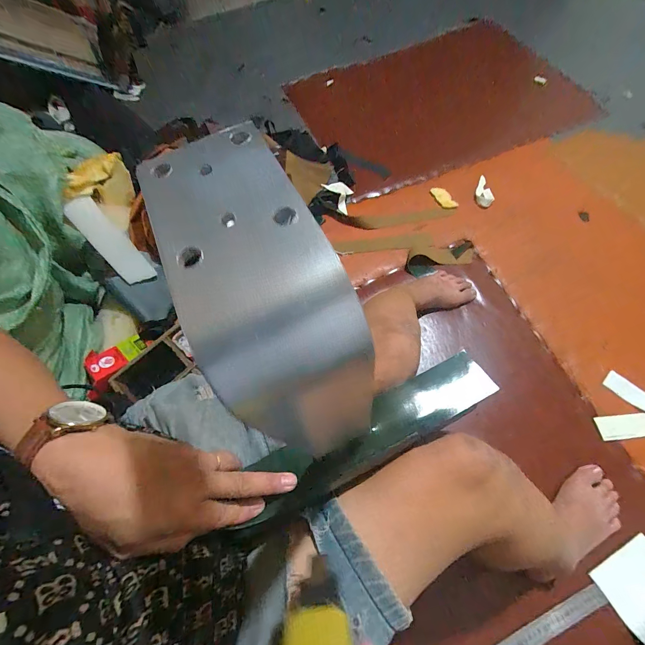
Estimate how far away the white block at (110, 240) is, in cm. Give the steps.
Opposite edges: (72, 199), (146, 280)
Real size ≈ 25.9 cm
Size in pixels = √((146 - 72)² + (280 - 199)²) = 110 px
Focal length ≈ 320 px
Depth = focal length · real size / size in pixels = 320 · 25.9 / 110 = 75.3 cm
